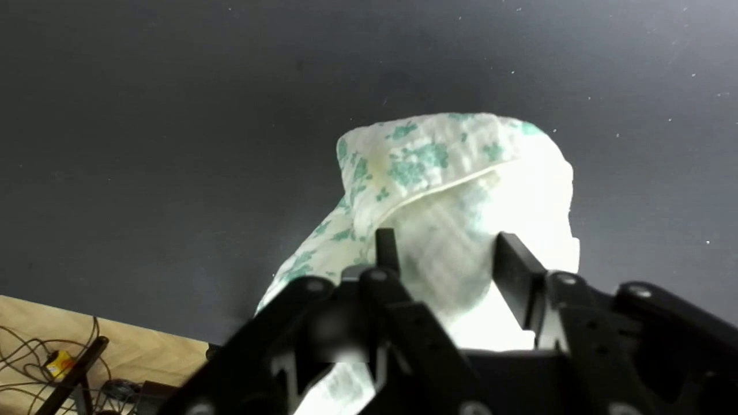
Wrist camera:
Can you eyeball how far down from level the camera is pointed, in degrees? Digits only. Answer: 57
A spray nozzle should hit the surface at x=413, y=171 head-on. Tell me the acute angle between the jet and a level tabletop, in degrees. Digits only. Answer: 31
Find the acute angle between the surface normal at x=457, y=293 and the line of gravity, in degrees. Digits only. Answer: 33
